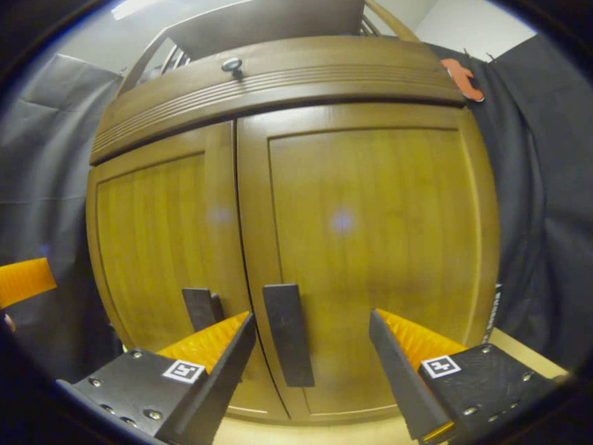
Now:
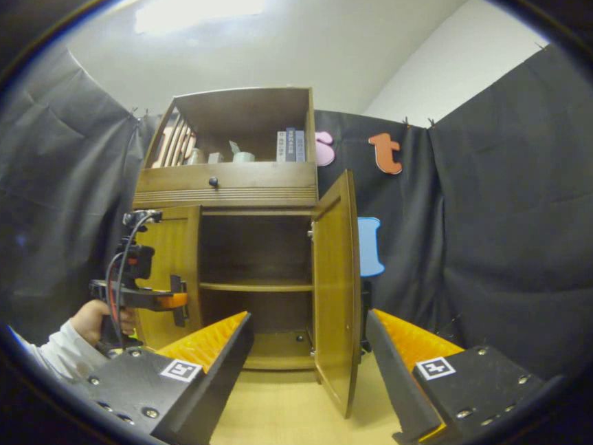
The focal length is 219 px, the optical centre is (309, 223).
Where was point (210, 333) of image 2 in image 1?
on the gripper
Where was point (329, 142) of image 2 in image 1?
hidden
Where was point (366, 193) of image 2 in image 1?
hidden
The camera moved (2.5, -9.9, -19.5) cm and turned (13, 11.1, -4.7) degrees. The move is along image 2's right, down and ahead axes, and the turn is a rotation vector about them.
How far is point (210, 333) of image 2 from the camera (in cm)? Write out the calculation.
In image 1: it moves with the camera, so can't triangulate
Depth by eye ≈ 10.9 cm
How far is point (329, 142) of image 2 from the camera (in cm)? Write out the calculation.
In image 1: hidden, so can't triangulate
Depth by eye ≈ 110.5 cm
